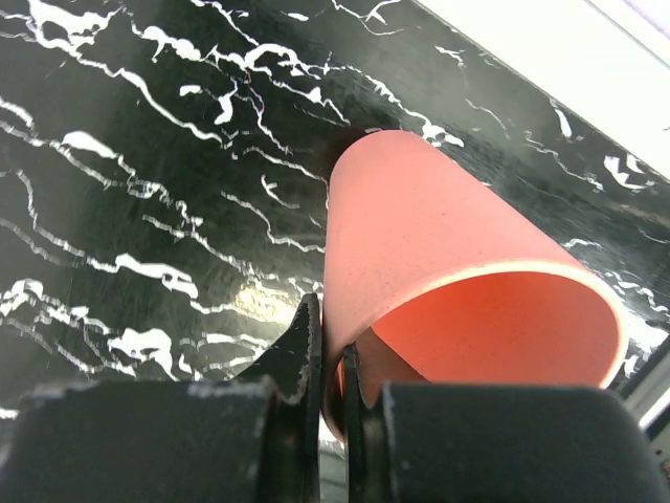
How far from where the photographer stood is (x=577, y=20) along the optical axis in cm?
22.9

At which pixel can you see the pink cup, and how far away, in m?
[440,241], 0.100 m

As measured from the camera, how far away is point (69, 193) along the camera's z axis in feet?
0.760

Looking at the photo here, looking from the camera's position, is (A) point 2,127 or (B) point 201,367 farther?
(B) point 201,367

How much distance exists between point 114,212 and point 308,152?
118 mm

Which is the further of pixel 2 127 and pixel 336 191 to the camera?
pixel 2 127

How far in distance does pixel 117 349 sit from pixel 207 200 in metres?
0.121

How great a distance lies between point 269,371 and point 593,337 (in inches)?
3.68

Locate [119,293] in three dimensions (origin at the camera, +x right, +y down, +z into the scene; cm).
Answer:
(-13.8, 2.4, 25.6)

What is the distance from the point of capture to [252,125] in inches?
9.03

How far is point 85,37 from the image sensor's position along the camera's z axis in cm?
20.6

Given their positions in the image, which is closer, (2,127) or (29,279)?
(2,127)

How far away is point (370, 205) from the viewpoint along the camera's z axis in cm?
13.6

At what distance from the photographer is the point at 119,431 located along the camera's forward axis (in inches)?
1.23

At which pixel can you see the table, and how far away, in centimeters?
(127,157), 22.8 centimeters

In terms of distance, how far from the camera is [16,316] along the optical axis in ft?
0.835

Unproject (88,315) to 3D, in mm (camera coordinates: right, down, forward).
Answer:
(-160, 38, 259)

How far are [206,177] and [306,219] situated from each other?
6.3 centimetres

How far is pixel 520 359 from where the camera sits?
140 mm
